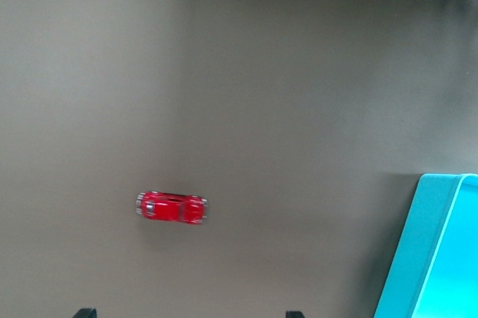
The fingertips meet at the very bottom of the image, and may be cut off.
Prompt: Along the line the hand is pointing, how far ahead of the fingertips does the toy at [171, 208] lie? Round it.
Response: Around 35 centimetres forward.

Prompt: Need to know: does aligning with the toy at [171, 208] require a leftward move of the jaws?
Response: yes

